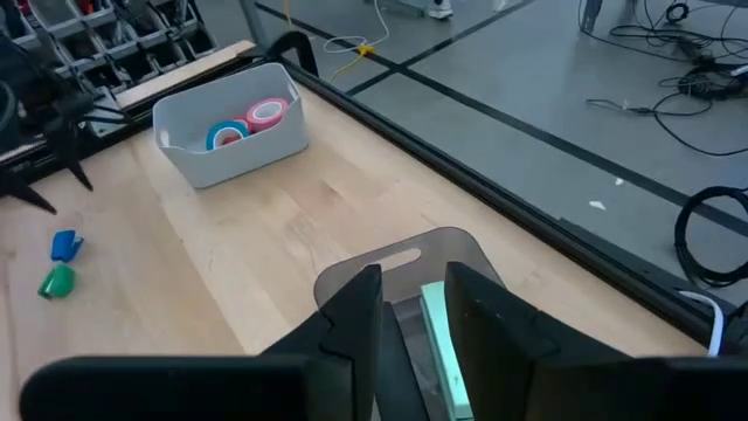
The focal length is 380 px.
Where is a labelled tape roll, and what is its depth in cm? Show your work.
Location: (227, 132)
Edge pixels: (206, 139), (247, 125)
Size in the image = sqrt((247 - 206)^2 + (139 - 125)^2) = 43 px
Real size: about 5.9 cm
Depth = focal length * real size / size in the image = 380 * 5.9 / 43 = 52.1 cm
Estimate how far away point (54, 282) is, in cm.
42.8
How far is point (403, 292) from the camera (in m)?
0.355
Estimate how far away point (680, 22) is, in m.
2.228
